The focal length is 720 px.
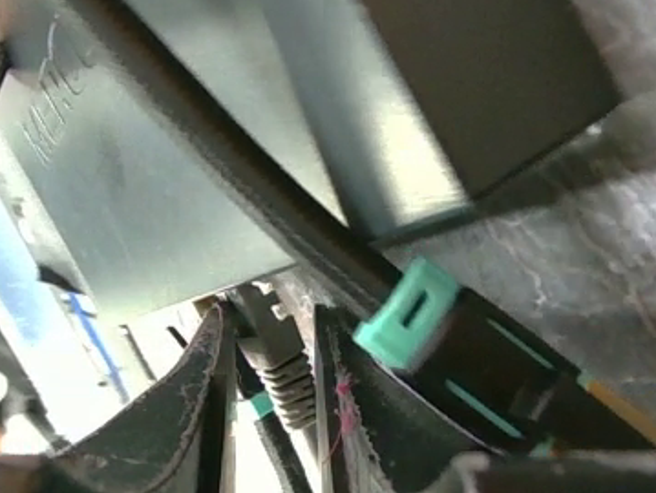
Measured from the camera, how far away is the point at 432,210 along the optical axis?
6.8cm

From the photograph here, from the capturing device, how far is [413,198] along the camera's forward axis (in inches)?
2.72

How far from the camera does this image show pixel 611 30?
7.3cm

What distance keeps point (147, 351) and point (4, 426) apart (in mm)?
753

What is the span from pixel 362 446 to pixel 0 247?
47.5 centimetres

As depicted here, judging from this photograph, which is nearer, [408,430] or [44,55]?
[408,430]

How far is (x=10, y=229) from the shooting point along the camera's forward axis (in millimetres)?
419

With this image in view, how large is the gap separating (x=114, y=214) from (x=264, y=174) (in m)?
0.079

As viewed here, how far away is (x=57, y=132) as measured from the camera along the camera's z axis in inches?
6.07

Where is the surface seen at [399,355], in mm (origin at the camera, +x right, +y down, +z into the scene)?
(8, 12, 80)

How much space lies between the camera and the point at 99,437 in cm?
8.3

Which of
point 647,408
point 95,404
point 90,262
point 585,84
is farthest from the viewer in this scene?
point 95,404

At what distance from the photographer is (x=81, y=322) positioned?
0.373 meters

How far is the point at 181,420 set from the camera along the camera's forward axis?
0.286 ft

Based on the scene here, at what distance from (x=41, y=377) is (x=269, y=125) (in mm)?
708

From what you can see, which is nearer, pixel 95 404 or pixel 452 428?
pixel 452 428

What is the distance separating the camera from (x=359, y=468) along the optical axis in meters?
0.070

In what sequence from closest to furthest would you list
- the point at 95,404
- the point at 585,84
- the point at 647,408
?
the point at 585,84, the point at 647,408, the point at 95,404

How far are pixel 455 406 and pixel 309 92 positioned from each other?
0.038 meters

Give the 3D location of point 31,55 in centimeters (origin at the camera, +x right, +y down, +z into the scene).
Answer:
(-6.0, -3.9, 14.1)

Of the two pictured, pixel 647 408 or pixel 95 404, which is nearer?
pixel 647 408

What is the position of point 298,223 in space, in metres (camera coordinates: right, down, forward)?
(-0.003, -0.003, 0.080)

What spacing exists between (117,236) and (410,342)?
93 mm
